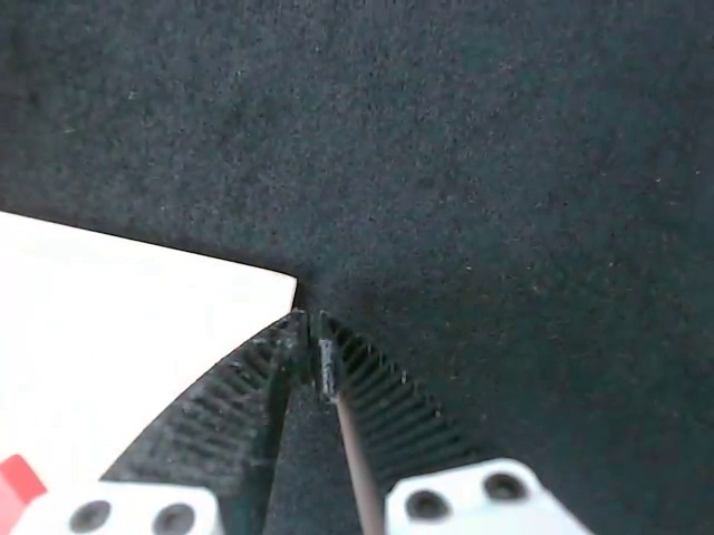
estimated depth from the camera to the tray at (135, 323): 5.5 inches
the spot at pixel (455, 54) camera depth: 5.4 inches
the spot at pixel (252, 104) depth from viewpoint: 5.4 inches
